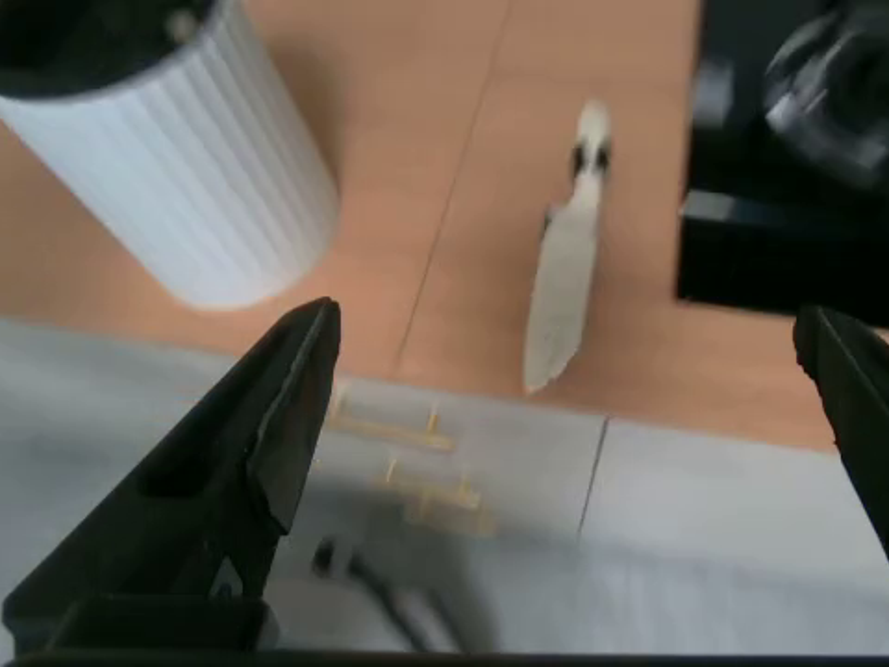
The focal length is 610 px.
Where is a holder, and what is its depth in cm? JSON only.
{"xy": [149, 151], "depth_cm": 31.6}
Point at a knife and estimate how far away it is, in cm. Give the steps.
Location: (563, 278)
Opposite edges: (541, 243), (596, 253)
Size in the image = √((596 - 541)² + (253 - 243)²) = 56 px
True size ≈ 4.5 cm
Distance from the camera = focal length · true size / size in the image = 610 · 4.5 / 56 = 49.0 cm
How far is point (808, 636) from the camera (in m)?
1.046
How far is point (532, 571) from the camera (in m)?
1.125
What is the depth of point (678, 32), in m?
0.597
